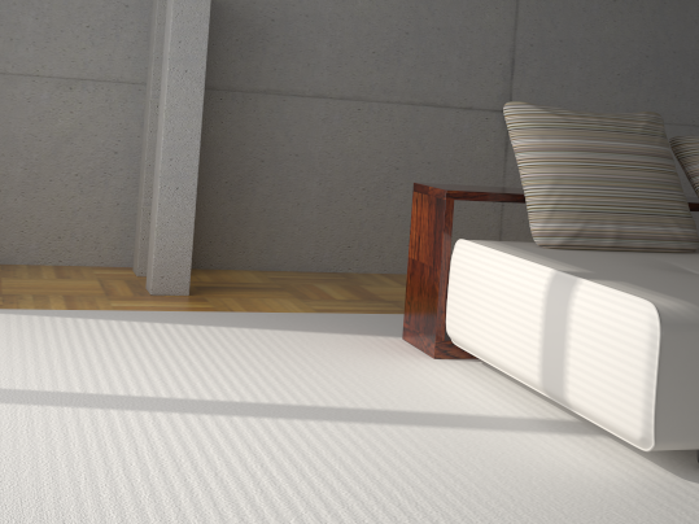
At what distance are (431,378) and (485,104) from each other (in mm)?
3243

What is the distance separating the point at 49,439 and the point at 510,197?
2.28 meters

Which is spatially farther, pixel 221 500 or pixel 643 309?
pixel 643 309

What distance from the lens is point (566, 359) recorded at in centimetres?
389

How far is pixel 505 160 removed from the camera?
7.53 meters

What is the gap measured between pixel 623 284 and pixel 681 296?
0.74 ft

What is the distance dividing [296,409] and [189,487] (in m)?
0.88

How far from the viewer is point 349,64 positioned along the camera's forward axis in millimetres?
7116

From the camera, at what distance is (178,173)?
595cm

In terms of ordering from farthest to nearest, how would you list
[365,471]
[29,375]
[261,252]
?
[261,252], [29,375], [365,471]

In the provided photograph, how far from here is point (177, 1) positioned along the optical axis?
19.1 ft

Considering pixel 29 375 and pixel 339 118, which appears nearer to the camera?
pixel 29 375

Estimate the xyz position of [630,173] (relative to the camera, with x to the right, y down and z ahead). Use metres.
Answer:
(1.20, -0.37, 4.84)

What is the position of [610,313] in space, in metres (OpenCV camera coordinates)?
(0.82, 0.16, 3.63)

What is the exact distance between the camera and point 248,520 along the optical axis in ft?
9.66

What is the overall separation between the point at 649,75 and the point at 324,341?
12.3 ft

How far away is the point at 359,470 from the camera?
3.40 meters

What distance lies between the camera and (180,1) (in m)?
5.82

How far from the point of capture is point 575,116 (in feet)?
16.2

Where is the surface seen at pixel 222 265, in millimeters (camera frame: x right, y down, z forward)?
(-772, 13, 7071)

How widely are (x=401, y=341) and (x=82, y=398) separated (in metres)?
1.73

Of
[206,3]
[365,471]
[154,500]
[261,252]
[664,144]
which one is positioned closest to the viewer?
[154,500]

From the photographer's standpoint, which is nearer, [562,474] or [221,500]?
[221,500]
